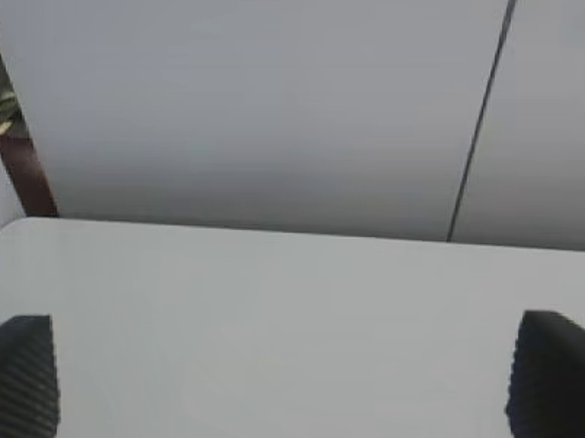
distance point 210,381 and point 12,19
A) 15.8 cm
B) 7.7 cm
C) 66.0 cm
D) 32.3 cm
D)
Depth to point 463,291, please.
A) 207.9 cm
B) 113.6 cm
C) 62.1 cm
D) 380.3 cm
C)
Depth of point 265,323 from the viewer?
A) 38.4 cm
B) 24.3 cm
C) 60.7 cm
C)
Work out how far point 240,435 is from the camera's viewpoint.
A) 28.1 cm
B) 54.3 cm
B)
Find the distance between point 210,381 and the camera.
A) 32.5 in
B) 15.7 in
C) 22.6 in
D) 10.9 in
C)
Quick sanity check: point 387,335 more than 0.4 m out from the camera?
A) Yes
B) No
A)
